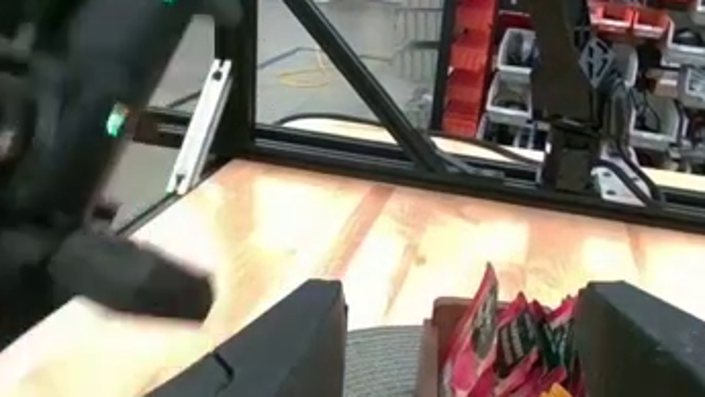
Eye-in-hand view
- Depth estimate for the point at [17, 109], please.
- 0.239 meters
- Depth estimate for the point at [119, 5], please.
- 0.256 meters
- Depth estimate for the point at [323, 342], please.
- 0.085 meters
